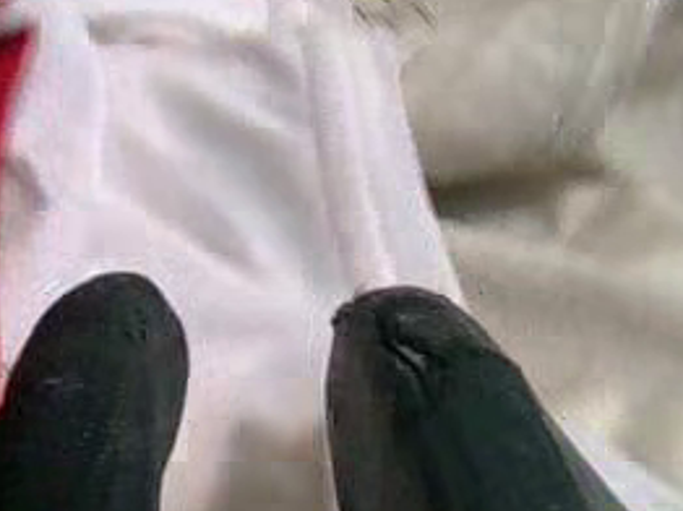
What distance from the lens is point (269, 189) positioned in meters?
0.17

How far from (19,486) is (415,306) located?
0.04 metres

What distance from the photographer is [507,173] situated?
8.57 inches

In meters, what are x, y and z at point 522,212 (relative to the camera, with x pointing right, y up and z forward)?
(0.033, 0.008, 0.214)

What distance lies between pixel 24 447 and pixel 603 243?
156mm

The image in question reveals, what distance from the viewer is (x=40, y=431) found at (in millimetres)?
71

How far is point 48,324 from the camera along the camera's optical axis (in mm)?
88

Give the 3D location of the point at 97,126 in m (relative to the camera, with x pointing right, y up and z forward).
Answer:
(-0.039, 0.021, 0.167)

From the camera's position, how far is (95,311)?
3.51 inches

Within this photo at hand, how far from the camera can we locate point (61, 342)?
83 millimetres

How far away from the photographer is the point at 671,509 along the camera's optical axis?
0.447 ft

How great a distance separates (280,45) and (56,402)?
0.12m

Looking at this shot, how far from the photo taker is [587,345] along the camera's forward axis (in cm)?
18.8

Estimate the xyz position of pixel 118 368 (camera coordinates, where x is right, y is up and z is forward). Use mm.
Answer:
(-17, -9, 79)

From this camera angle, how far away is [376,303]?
0.09 meters
